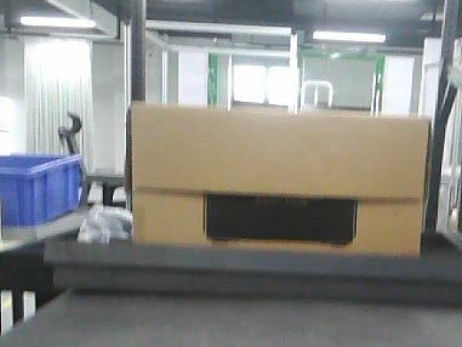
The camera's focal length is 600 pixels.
Viewed in portrait after a clockwise quarter-turn, does the cardboard box at x=314, y=182 lie toward the top or bottom?
a. top b. bottom
=> b
Should someone behind the camera, looking the same way, grab the blue crate at x=39, y=186 with their left or right hand to avoid reaching across their body?
a. right b. left
=> b
